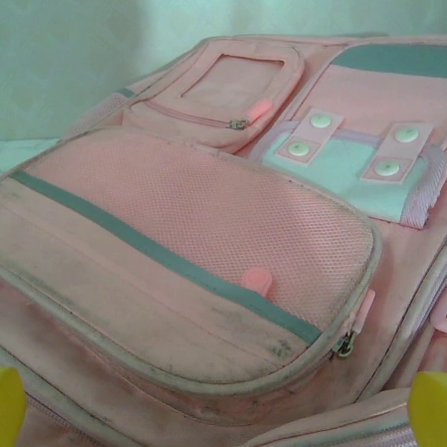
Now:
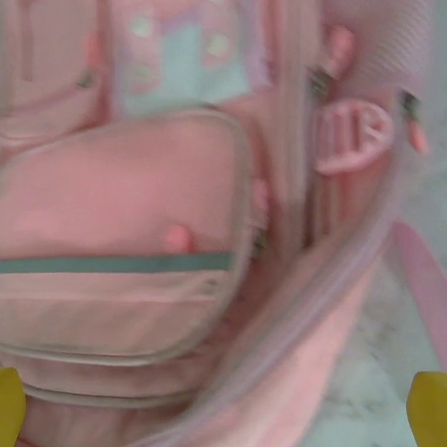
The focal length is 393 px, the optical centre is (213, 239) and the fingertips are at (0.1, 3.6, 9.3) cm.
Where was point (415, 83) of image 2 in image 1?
out of view
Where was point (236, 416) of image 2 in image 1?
out of view
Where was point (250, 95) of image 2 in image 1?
[396, 222]
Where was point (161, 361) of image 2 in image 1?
[162, 385]
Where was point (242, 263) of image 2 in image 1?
[324, 350]
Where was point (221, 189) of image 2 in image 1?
[335, 271]
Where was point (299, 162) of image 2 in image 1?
[423, 303]
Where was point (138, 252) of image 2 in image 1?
[209, 268]
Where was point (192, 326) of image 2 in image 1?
[232, 371]
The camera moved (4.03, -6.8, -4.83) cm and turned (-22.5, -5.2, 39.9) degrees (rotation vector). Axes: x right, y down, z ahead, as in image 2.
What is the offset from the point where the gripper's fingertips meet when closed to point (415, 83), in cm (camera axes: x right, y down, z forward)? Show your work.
In image 1: out of view, so can't triangulate
Estimated depth: about 18.5 cm
Right of the camera = (x - centre x) * depth / focal length = (415 - 213) * 18.5 / 393 = 9.5 cm
Down from the camera = (y - centre y) * depth / focal length = (83 - 239) * 18.5 / 393 = -7.3 cm
From the fingertips = (right, down, depth) - fingertips = (9.5, -7.3, 18.5) - (0.1, 3.6, 9.3) = (9.4, -10.9, 9.2) cm
Would closing now pinch that exact spot? no
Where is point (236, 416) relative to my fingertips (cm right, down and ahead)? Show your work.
In image 1: out of view, so can't triangulate
Estimated depth: about 17.2 cm
Right of the camera = (x - centre x) * depth / focal length = (236 - 213) * 17.2 / 393 = 1.0 cm
Down from the camera = (y - centre y) * depth / focal length = (416 - 239) * 17.2 / 393 = 7.7 cm
From the fingertips = (right, down, depth) - fingertips = (1.0, 7.7, 17.2) - (0.1, 3.6, 9.3) = (0.9, 4.1, 7.9) cm
Would closing now pinch that exact spot? no
